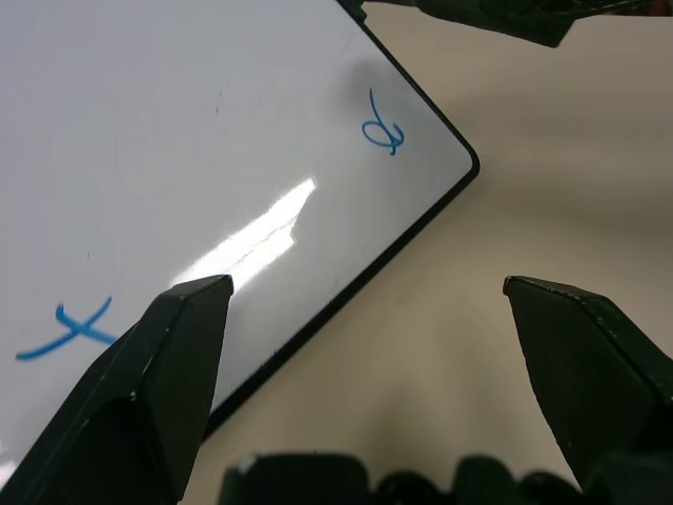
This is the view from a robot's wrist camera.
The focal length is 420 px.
**Tell me the depth offset from the spot at pixel (388, 438) to the spot at pixel (321, 84). Use centimetres. Just the number.**
6.5

**If you measured straight from the spot at pixel (325, 108) to the spot at pixel (264, 249) with a ruler, what would you get? Use centimetres. Just the number.**
7.8

**Can you measure the spot at pixel (355, 330) to the spot at pixel (289, 356)? Use centimetres. Just the number.**
2.9

